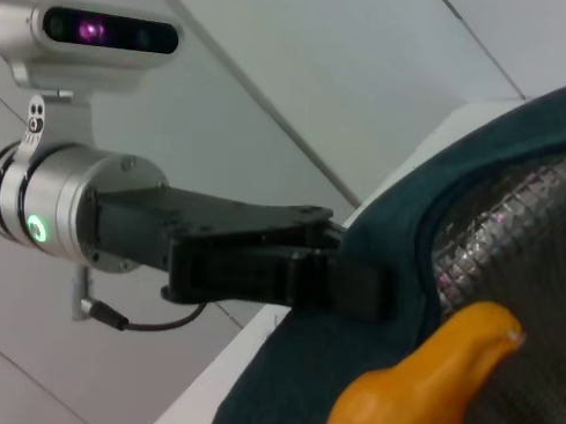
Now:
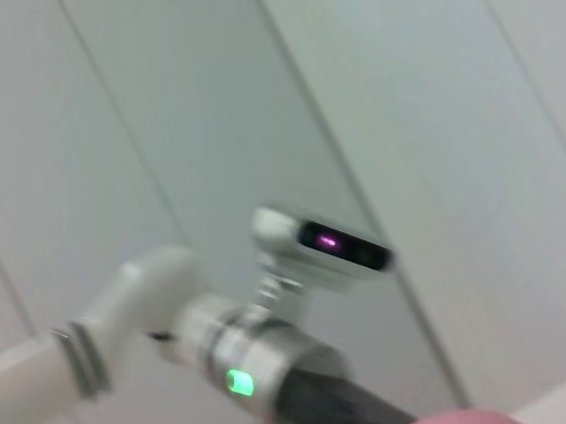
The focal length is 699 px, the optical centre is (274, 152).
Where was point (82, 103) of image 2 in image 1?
out of view
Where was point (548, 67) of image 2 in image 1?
out of view
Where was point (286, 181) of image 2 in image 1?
hidden
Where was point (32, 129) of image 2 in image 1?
out of view
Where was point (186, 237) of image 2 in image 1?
[18, 115]
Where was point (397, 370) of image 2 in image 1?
[276, 185]
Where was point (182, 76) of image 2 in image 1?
out of view
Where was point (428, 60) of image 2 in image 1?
out of view
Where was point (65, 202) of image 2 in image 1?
out of view
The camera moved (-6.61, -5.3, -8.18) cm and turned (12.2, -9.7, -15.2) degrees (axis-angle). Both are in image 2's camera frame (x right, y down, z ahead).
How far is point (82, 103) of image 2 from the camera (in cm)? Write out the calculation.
Match in image 1: out of view, so can't triangulate
Depth ≈ 136.6 cm
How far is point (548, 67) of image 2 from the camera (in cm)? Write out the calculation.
Match in image 1: out of view, so can't triangulate
Depth ≈ 62.7 cm
